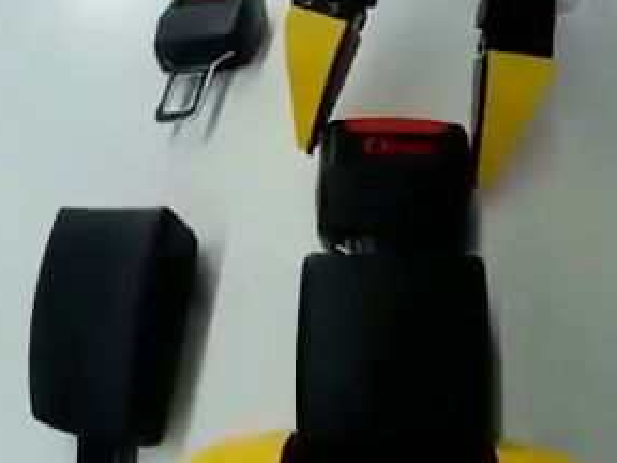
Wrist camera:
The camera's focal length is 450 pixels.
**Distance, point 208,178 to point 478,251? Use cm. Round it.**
11

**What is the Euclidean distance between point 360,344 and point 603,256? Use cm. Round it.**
10

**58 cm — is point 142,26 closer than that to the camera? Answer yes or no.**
yes

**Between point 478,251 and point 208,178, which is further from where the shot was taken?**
point 208,178

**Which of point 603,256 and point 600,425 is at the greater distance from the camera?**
point 603,256

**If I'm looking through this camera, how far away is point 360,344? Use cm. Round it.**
11

